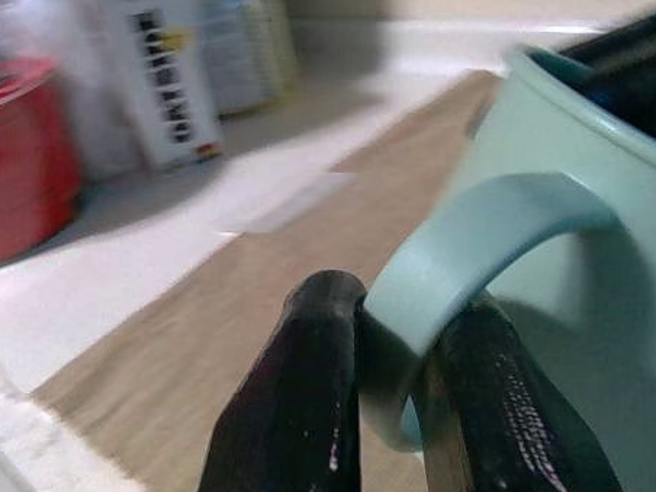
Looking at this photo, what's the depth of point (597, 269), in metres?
0.102
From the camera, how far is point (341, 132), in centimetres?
37.6
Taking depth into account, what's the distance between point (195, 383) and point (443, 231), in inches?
6.1
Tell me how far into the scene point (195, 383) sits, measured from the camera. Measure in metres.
0.216
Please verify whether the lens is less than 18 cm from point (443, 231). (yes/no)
Yes.
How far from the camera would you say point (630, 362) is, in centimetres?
10.5
